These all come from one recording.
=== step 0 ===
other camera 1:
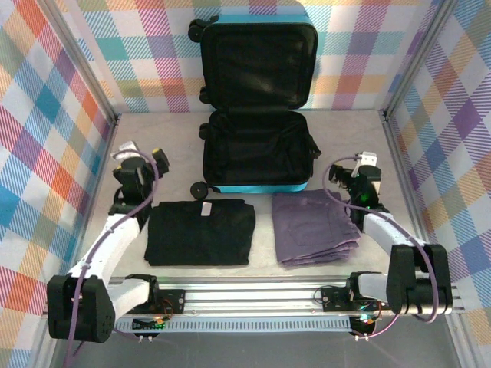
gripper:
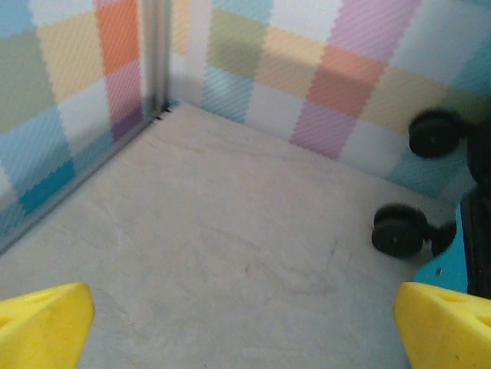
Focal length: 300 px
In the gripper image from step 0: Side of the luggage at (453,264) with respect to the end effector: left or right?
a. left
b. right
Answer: b
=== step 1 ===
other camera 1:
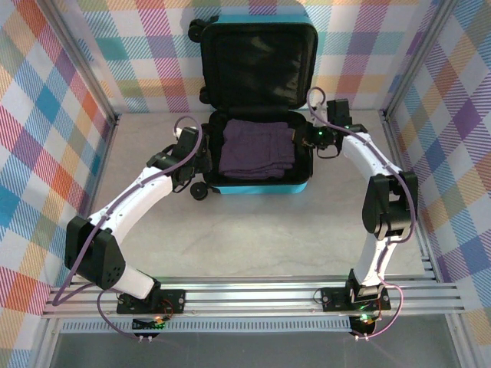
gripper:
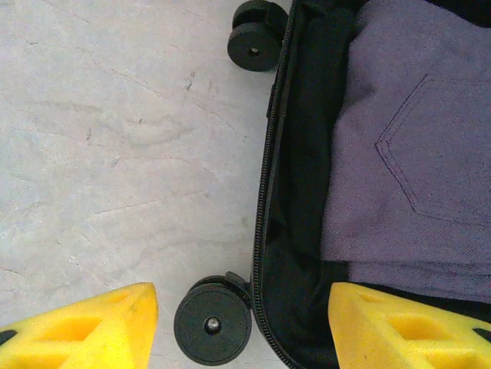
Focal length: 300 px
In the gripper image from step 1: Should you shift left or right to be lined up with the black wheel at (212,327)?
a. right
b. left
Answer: b
